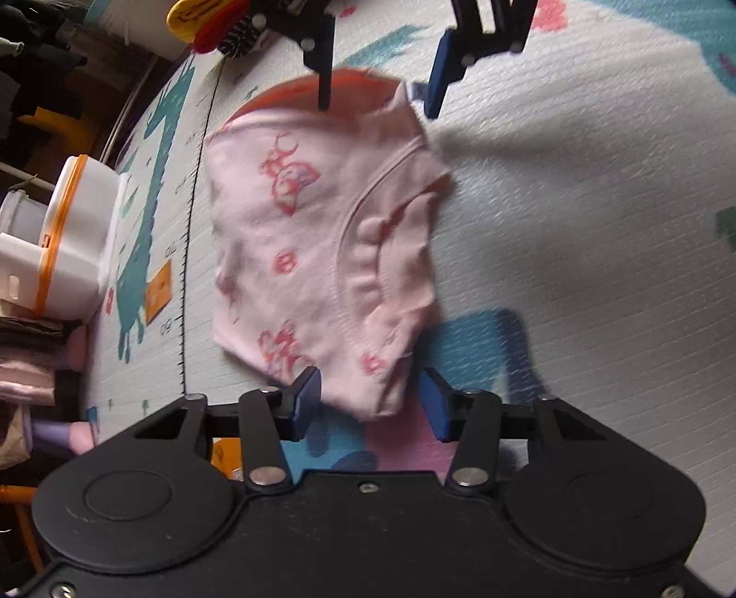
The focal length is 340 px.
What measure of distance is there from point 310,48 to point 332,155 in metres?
0.075

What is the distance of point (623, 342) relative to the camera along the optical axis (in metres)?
0.118

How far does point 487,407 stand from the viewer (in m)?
0.090

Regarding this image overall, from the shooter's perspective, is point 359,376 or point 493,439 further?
point 359,376

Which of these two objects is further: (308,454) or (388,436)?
(308,454)

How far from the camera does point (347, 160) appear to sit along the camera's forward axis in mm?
201

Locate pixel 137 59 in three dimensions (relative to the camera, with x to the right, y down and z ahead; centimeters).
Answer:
(-100.8, -102.7, 95.0)

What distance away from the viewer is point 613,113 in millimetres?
132

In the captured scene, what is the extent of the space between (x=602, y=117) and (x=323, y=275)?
183mm

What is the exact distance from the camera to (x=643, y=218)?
0.119m

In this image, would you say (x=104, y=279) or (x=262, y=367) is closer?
(x=262, y=367)

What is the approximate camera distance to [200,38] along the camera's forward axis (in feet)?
1.148

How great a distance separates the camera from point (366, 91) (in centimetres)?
18.6

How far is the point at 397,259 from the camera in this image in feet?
0.612

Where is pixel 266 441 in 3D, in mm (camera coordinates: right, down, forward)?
(-24, 34, 72)

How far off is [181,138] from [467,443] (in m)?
0.611

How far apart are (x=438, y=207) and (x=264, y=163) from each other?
11.8 centimetres

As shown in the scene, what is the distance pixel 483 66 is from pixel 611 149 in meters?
0.106

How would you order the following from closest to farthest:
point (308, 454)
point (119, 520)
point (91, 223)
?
point (119, 520) → point (308, 454) → point (91, 223)

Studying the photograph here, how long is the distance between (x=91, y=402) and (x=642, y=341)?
876 mm

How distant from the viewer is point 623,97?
0.422 ft

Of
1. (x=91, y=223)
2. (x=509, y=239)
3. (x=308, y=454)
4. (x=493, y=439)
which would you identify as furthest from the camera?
(x=91, y=223)

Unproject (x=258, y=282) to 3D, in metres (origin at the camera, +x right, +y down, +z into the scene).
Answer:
(-0.066, -0.008, 0.198)
